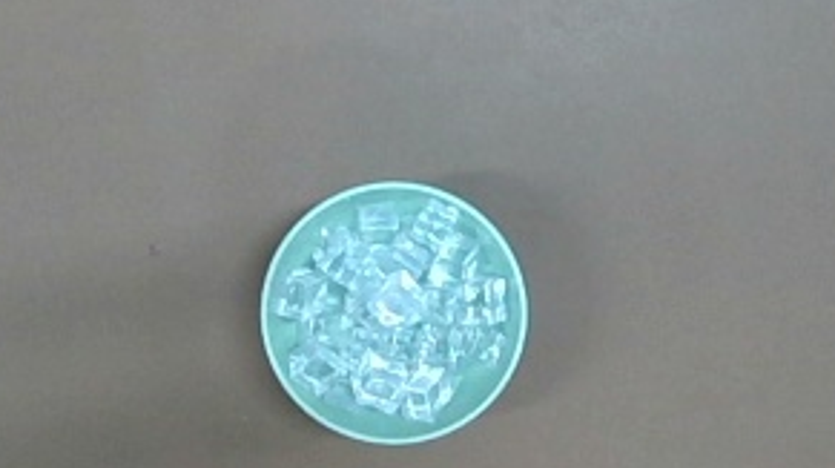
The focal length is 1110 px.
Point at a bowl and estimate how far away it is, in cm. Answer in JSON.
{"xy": [397, 317], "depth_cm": 57.2}
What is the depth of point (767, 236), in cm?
61.0
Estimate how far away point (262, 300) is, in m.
0.56
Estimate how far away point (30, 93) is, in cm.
59.7
